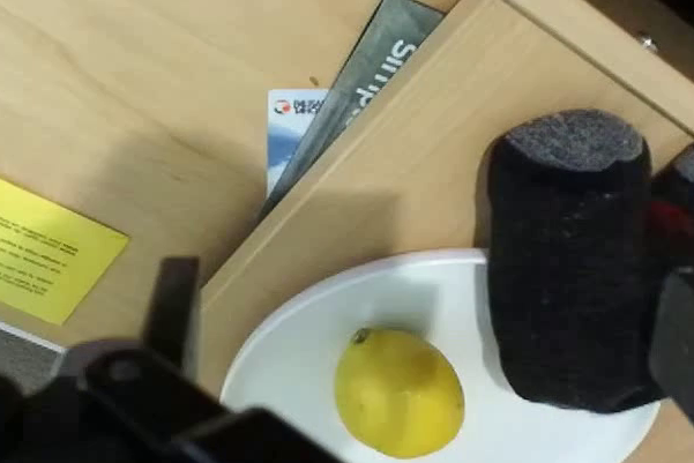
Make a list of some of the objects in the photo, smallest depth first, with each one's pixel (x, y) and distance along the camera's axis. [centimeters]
black sock: [569, 291]; 41.6 cm
blue and white card: [290, 112]; 44.1 cm
yellow lemon: [396, 394]; 46.1 cm

